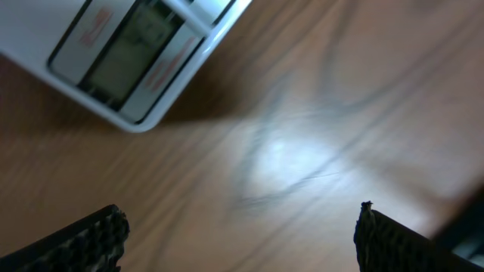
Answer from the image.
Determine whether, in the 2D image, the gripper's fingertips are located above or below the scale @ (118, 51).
below

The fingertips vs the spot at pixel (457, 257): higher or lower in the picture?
higher

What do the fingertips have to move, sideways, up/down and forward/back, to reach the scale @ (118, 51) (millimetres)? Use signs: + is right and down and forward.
[-68, -55, +70]

